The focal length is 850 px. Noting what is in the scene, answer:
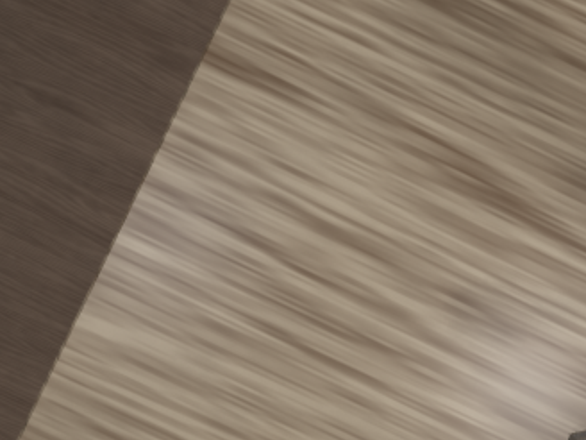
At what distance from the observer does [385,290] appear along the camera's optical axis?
48.8 centimetres

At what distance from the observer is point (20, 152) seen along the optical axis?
1116 millimetres

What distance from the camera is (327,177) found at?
49.0cm

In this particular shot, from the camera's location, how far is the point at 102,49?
1.11 m

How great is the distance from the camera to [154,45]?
1104mm

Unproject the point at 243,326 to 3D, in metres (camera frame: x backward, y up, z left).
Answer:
(-0.494, -0.061, 0.028)

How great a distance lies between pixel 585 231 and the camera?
18.94 inches

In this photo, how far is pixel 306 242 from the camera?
0.49 metres

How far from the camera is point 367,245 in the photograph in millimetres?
489

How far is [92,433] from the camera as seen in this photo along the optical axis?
50.0cm
